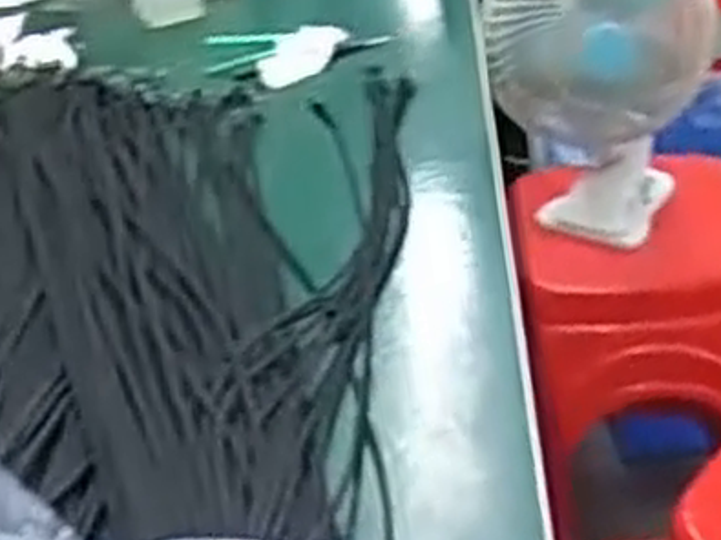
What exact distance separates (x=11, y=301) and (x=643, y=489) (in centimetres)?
125.3

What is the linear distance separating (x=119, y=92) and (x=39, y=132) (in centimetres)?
11.3

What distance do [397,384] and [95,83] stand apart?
1.503 ft

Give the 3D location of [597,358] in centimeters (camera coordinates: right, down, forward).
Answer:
(23.8, 8.9, 135.0)

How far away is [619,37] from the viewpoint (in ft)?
3.935

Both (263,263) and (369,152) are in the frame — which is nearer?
(263,263)

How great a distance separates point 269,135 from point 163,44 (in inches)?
13.44

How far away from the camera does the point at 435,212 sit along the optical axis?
1.399 m

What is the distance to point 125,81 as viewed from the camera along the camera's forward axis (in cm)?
107.4

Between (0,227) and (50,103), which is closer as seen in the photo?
(0,227)

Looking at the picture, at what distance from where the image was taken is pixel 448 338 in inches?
55.26

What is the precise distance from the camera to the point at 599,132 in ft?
4.422

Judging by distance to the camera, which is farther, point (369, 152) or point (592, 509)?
point (592, 509)

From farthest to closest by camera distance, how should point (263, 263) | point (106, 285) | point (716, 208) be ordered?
point (716, 208) → point (263, 263) → point (106, 285)

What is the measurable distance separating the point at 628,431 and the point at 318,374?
3.993 ft

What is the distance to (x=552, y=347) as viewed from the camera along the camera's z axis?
136.5 centimetres

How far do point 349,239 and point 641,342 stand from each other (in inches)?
22.09

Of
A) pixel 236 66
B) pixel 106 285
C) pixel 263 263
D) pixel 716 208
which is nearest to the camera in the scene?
pixel 106 285

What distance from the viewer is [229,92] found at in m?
1.081

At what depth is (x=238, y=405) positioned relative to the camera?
67.3cm

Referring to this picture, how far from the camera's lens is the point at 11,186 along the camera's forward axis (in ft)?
3.001

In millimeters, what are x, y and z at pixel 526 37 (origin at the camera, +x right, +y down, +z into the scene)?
(150, -211, 1220)

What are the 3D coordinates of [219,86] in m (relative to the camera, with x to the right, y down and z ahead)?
(-0.111, -0.146, 1.089)
